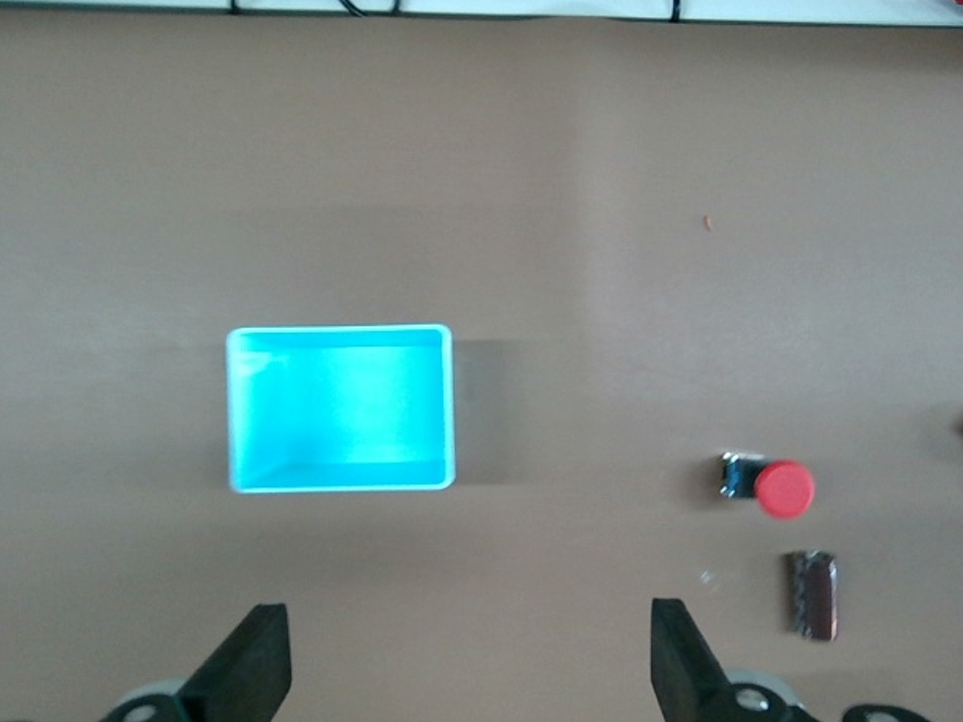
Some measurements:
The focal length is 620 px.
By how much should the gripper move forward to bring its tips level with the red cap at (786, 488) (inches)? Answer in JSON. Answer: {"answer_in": 9.3}
